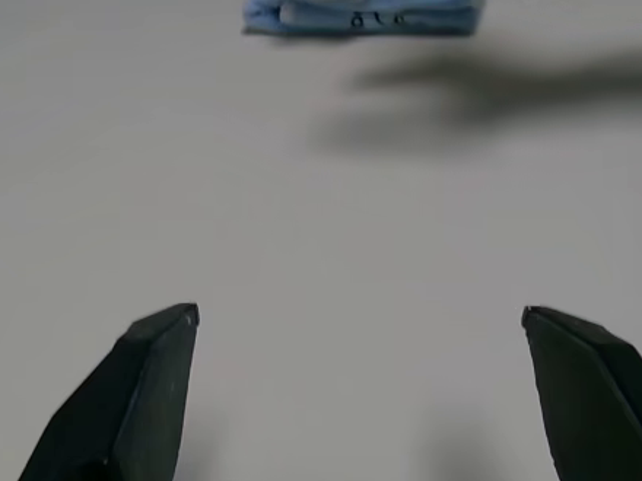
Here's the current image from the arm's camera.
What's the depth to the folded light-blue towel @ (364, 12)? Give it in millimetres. 441 mm
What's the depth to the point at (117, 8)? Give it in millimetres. 574 mm
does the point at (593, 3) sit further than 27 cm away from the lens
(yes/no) yes
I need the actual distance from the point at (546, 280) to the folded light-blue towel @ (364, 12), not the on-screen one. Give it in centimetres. 28.5 cm
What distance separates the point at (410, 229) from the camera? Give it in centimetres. 26.6 cm
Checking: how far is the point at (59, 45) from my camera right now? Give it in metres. 0.509 m
